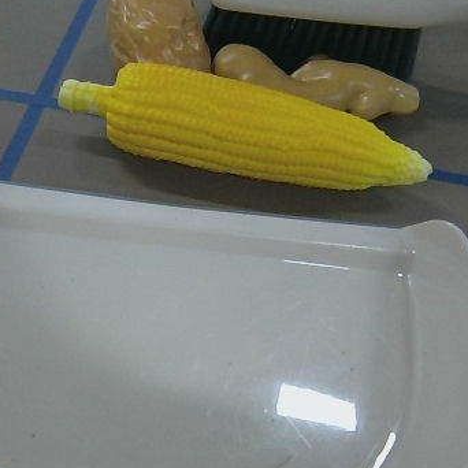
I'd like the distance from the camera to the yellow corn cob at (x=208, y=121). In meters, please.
0.339 meters
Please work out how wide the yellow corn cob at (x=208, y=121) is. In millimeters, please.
47 millimeters
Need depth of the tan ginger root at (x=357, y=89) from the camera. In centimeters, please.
37.8 centimeters
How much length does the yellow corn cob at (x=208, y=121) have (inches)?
8.3 inches
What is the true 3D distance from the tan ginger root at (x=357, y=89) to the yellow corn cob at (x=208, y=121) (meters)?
0.104 meters
